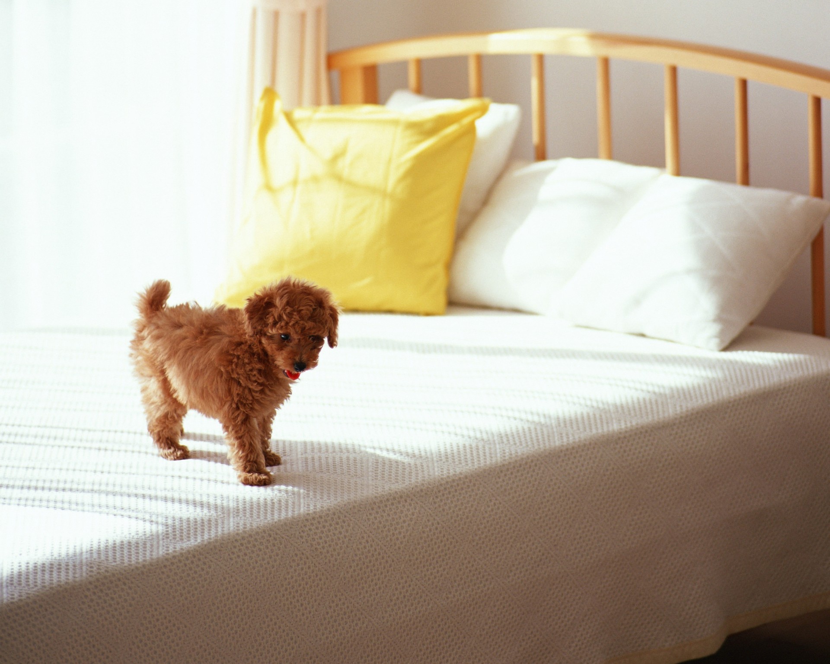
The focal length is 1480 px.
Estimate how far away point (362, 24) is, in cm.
354.6
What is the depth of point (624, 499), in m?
1.957
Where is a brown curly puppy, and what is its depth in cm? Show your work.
Location: (228, 366)
Edge pixels: (145, 409), (336, 307)
Span in the image = √((336 - 145)² + (409 - 307)²) = 217 px
Physical span ≈ 26.2 cm
Distance from the camera = focal length · physical span / span in the image = 1480 · 26.2 / 217 = 178.7 cm
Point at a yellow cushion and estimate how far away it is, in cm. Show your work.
Location: (352, 203)
Edge pixels: (233, 246), (467, 161)
Span in the image = √((467 - 233)² + (246 - 161)²) = 249 px
Physical span ≈ 44.7 cm
Distance from the camera = focal length · physical span / span in the image = 1480 · 44.7 / 249 = 265.7 cm
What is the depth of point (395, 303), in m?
2.618
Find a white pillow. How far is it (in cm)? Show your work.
Location: (541, 230)
Edge pixels: (450, 300), (647, 167)
Span in the image = √((647 - 450)² + (300 - 167)²) = 238 px
Physical span ≈ 42.1 cm
Distance from the camera = focal length · physical span / span in the image = 1480 · 42.1 / 238 = 261.8 cm
